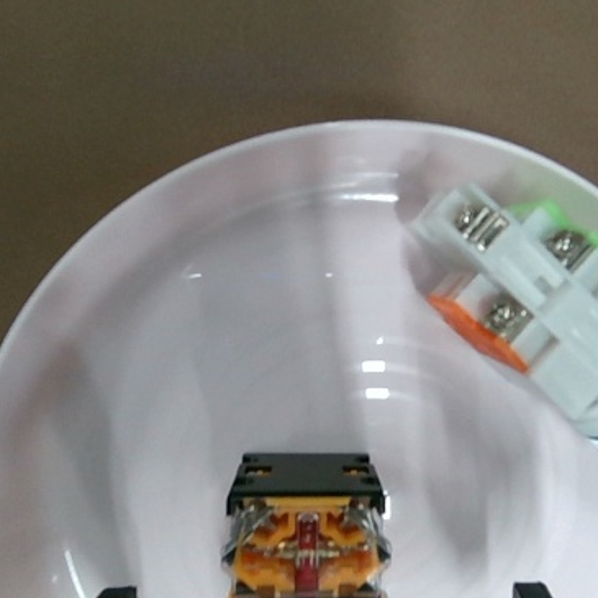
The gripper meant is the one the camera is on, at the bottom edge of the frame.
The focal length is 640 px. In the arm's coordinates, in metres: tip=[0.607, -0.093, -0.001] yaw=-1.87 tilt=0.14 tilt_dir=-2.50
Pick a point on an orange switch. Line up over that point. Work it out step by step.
Orange switch: at (305, 569)
Spot straight below the gripper: (325, 595)
Error right in the picture: about -0.006 m
Error up in the picture: about 0.021 m
Picture right, in the arm's axes = (cos(yaw), sin(yaw)) = (cos(-1.87), sin(-1.87)) = (-0.295, -0.956)
Picture up, in the arm's axes = (-sin(yaw), cos(yaw)) = (0.956, -0.295)
Move = error right * picture right + error up * picture up = -0.006 * (-0.295, -0.956) + 0.021 * (0.956, -0.295) = (0.022, 0.000) m
Target = tip + move = (0.607, -0.093) + (0.022, 0.000) = (0.629, -0.093) m
Length of the move = sqrt(0.022^2 + 0.000^2) = 0.022 m
Lined up before the move (within 0.02 m)? 0.022 >= 0.02, so no
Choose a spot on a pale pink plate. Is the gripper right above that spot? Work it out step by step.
Pale pink plate: at (87, 330)
Spot straight below the gripper: (325, 595)
Error right in the picture: about -0.052 m
Error up in the picture: about 0.072 m
Picture right, in the arm's axes = (cos(yaw), sin(yaw)) = (cos(-1.87), sin(-1.87)) = (-0.295, -0.956)
Picture up, in the arm's axes = (-sin(yaw), cos(yaw)) = (0.956, -0.295)
Move = error right * picture right + error up * picture up = -0.052 * (-0.295, -0.956) + 0.072 * (0.956, -0.295) = (0.084, 0.028) m
Target = tip + move = (0.607, -0.093) + (0.084, 0.028) = (0.691, -0.065) m
Length of the move = sqrt(0.084^2 + 0.028^2) = 0.089 m
Lined up (within 0.02 m)? 0.089 >= 0.02, so no
